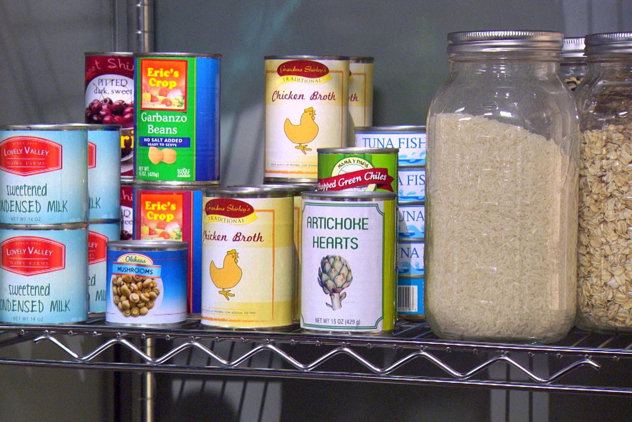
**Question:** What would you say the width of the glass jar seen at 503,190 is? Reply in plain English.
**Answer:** I'd say 4.6 inches.

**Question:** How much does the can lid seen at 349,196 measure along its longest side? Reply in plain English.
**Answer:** Roughly 2.9 inches at its longest.

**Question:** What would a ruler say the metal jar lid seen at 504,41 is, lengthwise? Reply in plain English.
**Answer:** Maybe 3.5 inches.

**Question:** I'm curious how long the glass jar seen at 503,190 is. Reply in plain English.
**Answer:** That's around 9.5 inches.

